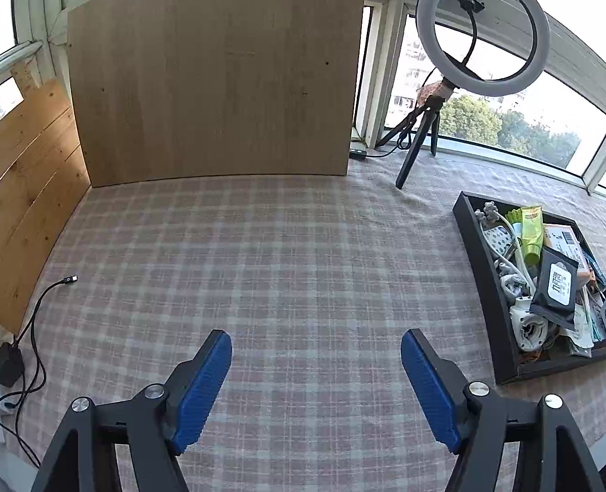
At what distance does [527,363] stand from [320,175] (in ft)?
1.494

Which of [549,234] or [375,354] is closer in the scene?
[375,354]

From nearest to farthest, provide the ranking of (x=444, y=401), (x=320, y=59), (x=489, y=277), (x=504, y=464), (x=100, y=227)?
(x=444, y=401) → (x=504, y=464) → (x=489, y=277) → (x=320, y=59) → (x=100, y=227)

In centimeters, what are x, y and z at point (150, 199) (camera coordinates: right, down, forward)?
(-27.9, -8.7, 45.8)

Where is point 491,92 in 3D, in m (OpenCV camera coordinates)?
(0.324, -0.275, 0.357)

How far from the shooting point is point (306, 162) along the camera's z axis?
48.8 centimetres

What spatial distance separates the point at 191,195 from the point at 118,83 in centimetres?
26.5

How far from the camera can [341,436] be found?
24.2 centimetres

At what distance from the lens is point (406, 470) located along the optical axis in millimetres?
213

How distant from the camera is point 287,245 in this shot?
40.0 cm

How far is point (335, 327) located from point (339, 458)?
154 mm

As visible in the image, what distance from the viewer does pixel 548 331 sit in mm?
252

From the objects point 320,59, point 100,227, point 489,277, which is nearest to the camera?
point 489,277

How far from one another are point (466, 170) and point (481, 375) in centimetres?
46.9

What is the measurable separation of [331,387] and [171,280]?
0.814 ft

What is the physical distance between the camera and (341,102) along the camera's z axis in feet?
1.374

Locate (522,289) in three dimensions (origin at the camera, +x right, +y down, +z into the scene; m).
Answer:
(0.302, 0.057, 0.299)

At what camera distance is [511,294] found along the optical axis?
29.6cm

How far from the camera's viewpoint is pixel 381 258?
1.282 feet

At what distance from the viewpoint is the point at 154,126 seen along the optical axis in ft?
1.389

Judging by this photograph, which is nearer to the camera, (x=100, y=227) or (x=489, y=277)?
(x=489, y=277)

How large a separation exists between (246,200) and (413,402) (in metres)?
0.384
